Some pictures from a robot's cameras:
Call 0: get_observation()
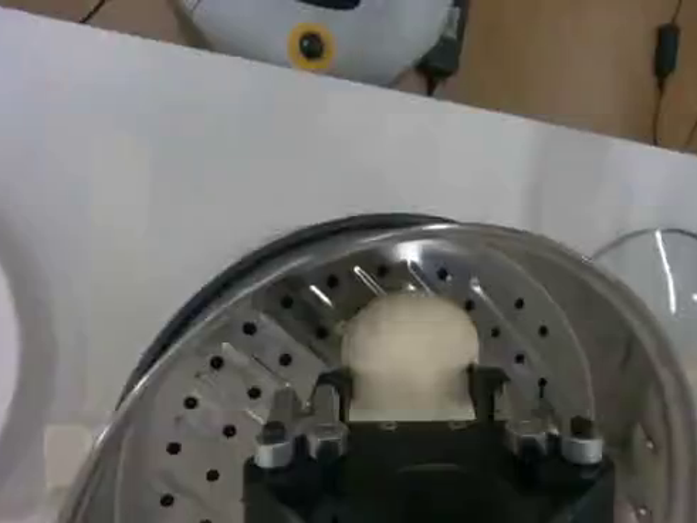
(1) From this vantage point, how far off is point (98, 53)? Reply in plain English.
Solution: Around 34.2 cm.
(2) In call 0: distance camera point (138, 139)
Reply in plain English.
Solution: I'd say 35.4 cm.
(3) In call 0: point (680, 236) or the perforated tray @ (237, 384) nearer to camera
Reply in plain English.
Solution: The perforated tray @ (237, 384) is closer.
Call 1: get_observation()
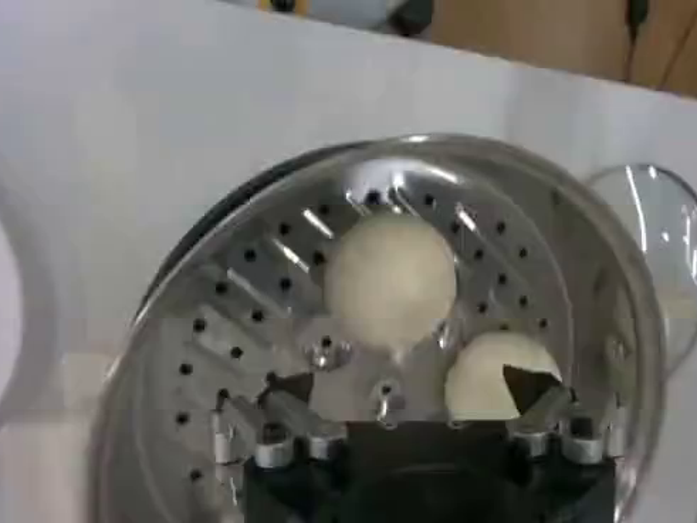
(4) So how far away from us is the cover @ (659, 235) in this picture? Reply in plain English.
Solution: Roughly 50.4 cm from the viewpoint.
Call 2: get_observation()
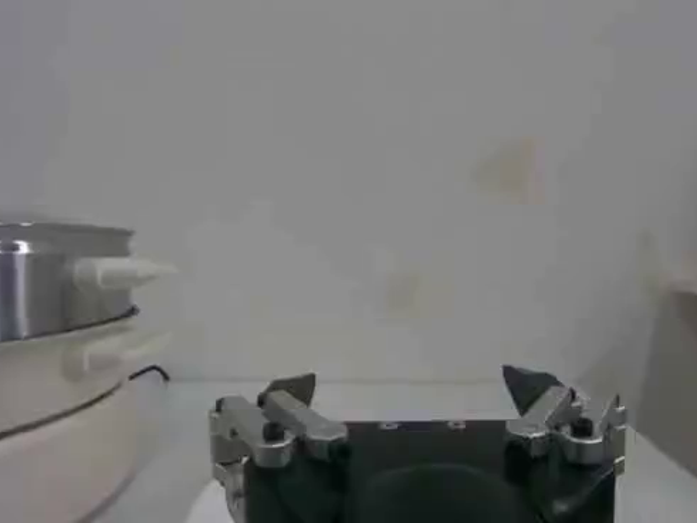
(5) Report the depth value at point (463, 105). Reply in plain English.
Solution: Estimated at 67.3 cm.
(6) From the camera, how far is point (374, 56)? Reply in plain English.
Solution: I'd estimate 68.6 cm.
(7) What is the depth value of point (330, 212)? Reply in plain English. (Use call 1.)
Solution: 25.8 cm from the camera.
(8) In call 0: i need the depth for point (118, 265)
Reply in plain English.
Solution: Maybe 35.9 cm.
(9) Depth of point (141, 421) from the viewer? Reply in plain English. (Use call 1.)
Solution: About 24.8 cm from the camera.
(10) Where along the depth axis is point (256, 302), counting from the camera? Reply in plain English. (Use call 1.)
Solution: It's 25.7 cm away.
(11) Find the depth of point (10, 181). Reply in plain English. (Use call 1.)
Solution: Somewhere near 34.8 cm.
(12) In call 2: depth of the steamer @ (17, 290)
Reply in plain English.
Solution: I'd say 30.9 cm.
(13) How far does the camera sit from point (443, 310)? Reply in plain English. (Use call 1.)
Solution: Roughly 24.1 cm.
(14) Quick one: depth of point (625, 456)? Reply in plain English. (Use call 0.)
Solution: Depth: 26.1 cm.
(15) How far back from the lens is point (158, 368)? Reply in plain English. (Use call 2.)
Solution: Approximately 73.2 cm.
